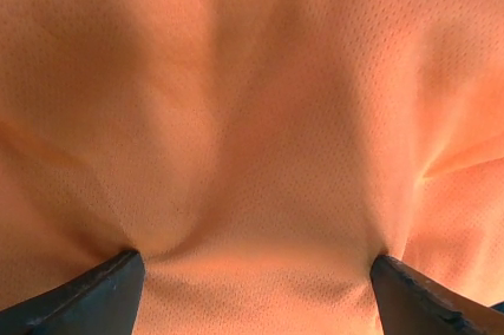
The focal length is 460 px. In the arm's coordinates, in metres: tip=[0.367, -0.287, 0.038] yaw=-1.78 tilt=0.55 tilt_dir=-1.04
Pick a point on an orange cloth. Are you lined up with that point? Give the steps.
Orange cloth: pixel (263, 105)
Going straight down, the gripper lands at: (255, 266)
Gap right in the picture ≈ 0.001 m
Gap up in the picture ≈ 0.054 m
Picture right, in the arm's axes = (cos(yaw), sin(yaw)) = (cos(-1.78), sin(-1.78)) = (-0.208, -0.978)
Picture up, in the arm's axes = (-sin(yaw), cos(yaw)) = (0.978, -0.208)
Move = gap right * picture right + gap up * picture up = 0.001 * (-0.208, -0.978) + 0.054 * (0.978, -0.208) = (0.053, -0.012) m
Target = tip + move = (0.367, -0.287) + (0.053, -0.012) = (0.420, -0.299) m
Distance to move = sqrt(0.053^2 + (-0.012)^2) = 0.054 m
Lined up (within 0.02 m)? 0.054 >= 0.02, so no
